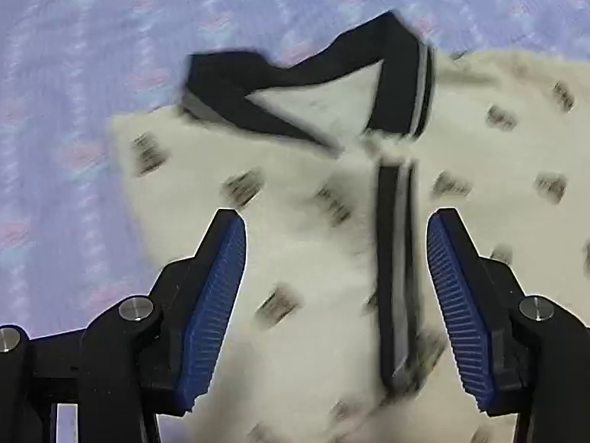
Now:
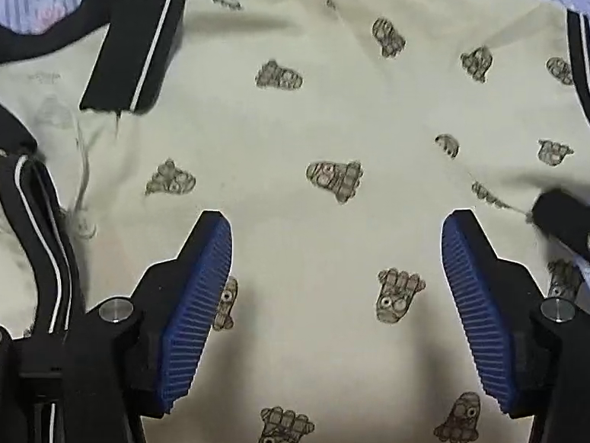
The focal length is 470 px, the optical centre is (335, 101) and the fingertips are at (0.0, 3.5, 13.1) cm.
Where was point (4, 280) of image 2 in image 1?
[336, 265]
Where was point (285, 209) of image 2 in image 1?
[525, 205]
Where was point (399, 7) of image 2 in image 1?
[564, 76]
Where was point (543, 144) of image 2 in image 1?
out of view
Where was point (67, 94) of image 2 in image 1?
[348, 120]
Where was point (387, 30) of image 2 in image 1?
[563, 91]
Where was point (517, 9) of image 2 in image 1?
out of view
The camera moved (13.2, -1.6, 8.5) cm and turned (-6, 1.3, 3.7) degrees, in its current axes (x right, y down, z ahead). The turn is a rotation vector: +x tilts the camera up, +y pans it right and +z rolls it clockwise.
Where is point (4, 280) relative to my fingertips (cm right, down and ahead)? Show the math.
In image 1: (336, 265)
Lens distortion: too large to triangulate
Estimated depth ≈ 14.3 cm
Right of the camera ≈ -13.2 cm
Down from the camera ≈ 7.1 cm
From the fingertips = (right, down, depth) − fingertips = (-13.2, 7.1, 14.3) − (0.0, 3.5, 13.1) = (-13.2, 3.6, 1.2) cm
Is that point where the fingertips would close? no
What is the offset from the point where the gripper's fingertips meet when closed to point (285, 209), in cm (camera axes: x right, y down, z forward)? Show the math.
In image 1: (525, 205)
Lens distortion: too large to triangulate
Estimated depth ≈ 18.4 cm
Right of the camera = (x − centre x) × depth / focal length = (285 − 335) × 18.4 / 470 = -2.0 cm
Down from the camera = (y − centre y) × depth / focal length = (209 − 101) × 18.4 / 470 = 4.2 cm
From the fingertips = (right, down, depth) − fingertips = (-2.0, 4.2, 18.4) − (0.0, 3.5, 13.1) = (-2.0, 0.7, 5.3) cm
Is that point where the fingertips would close? no
